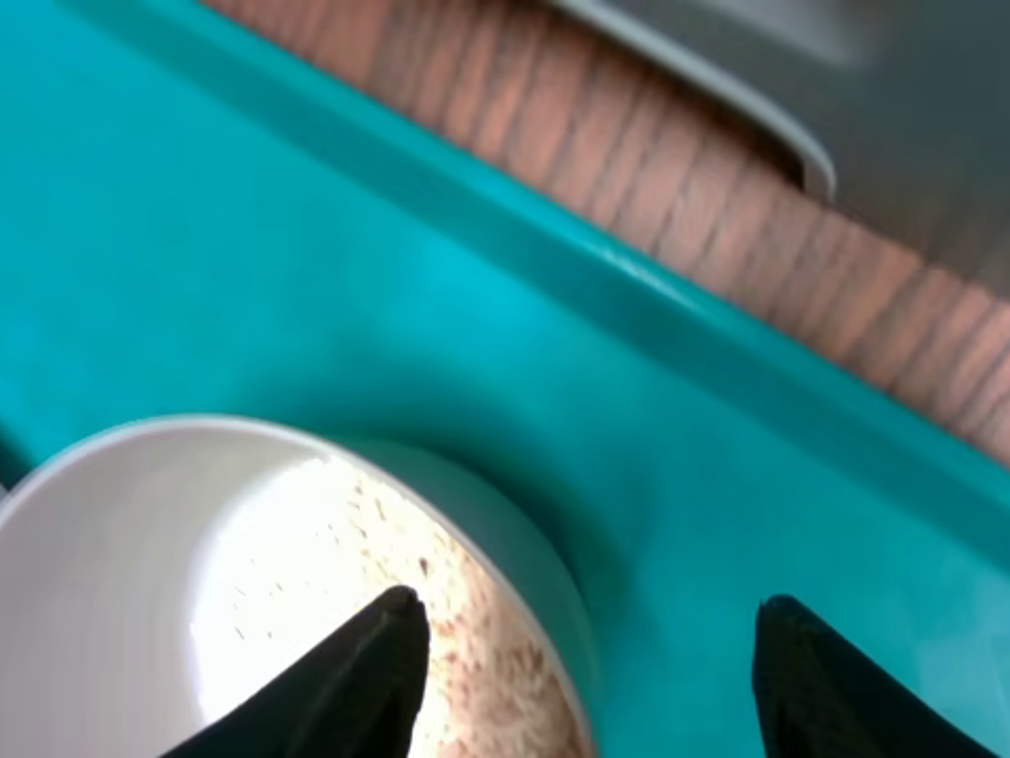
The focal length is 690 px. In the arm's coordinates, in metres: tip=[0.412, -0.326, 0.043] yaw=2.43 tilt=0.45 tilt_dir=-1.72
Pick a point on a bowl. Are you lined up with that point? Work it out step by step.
Bowl: at (139, 609)
Spot straight below the gripper: (640, 535)
Gap right in the image: about -0.100 m
Gap up in the image: about -0.019 m
Image right, in the arm's axes = (cos(yaw), sin(yaw)) = (cos(2.43), sin(2.43)) = (-0.757, 0.653)
Image up, in the arm's axes = (-sin(yaw), cos(yaw)) = (-0.653, -0.757)
Move = gap right * image right + gap up * image up = -0.100 * (-0.757, 0.653) + (-0.019) * (-0.653, -0.757) = (0.088, -0.051) m
Goal = tip + move = (0.412, -0.326) + (0.088, -0.051) = (0.500, -0.377) m
Distance to move = sqrt(0.088^2 + (-0.051)^2) = 0.102 m
Lined up (within 0.02 m)? 0.102 >= 0.02, so no
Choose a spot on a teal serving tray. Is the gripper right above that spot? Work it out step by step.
Teal serving tray: at (215, 245)
Spot straight below the gripper: (640, 535)
Gap right in the image: about -0.096 m
Gap up in the image: about 0.058 m
Image right, in the arm's axes = (cos(yaw), sin(yaw)) = (cos(2.43), sin(2.43)) = (-0.757, 0.653)
Image up, in the arm's axes = (-sin(yaw), cos(yaw)) = (-0.653, -0.757)
Move = gap right * image right + gap up * image up = -0.096 * (-0.757, 0.653) + 0.058 * (-0.653, -0.757) = (0.035, -0.107) m
Goal = tip + move = (0.412, -0.326) + (0.035, -0.107) = (0.447, -0.433) m
Distance to move = sqrt(0.035^2 + (-0.107)^2) = 0.113 m
Lined up (within 0.02 m)? 0.113 >= 0.02, so no
